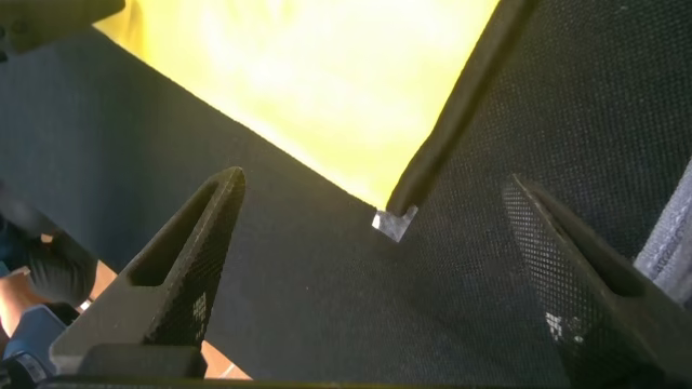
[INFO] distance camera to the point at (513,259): 6 inches
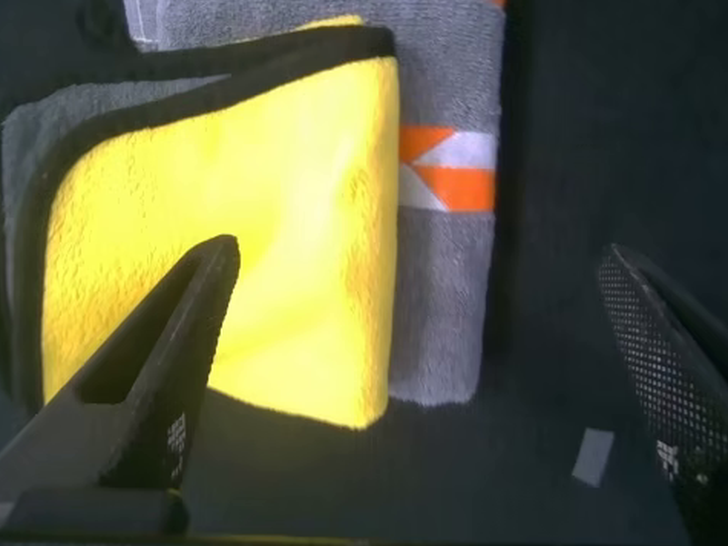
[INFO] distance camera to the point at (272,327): 8 inches
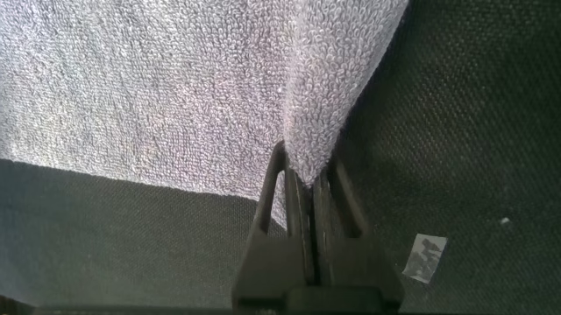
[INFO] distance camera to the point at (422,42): 4 inches
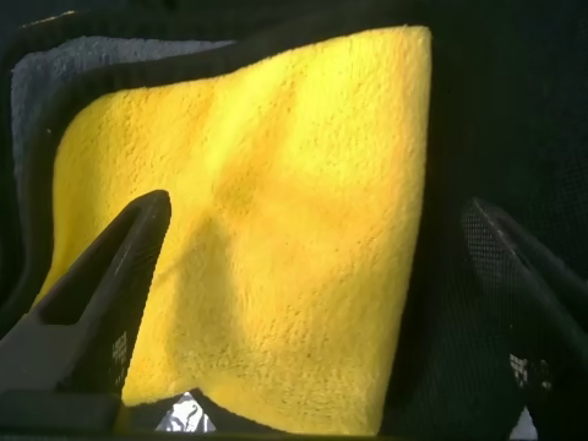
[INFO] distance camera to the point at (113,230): 4 inches
